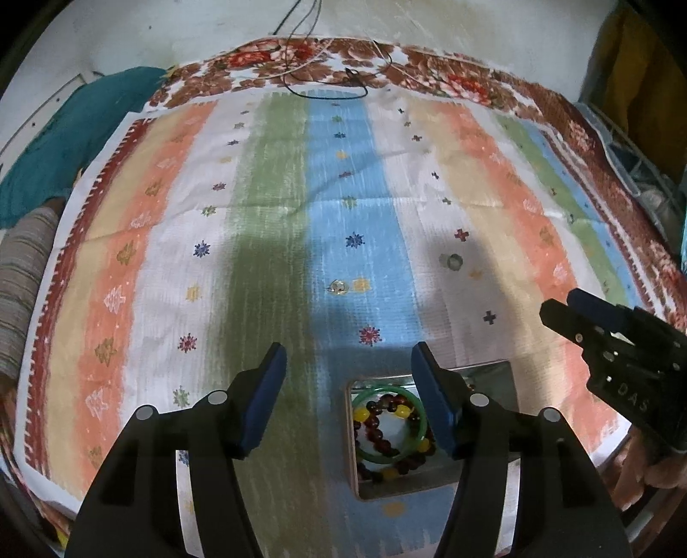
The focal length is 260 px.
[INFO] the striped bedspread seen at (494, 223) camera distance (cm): 34.2
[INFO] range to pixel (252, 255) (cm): 28.7
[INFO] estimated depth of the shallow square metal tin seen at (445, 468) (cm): 18.9
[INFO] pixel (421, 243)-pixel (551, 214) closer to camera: pixel (421, 243)
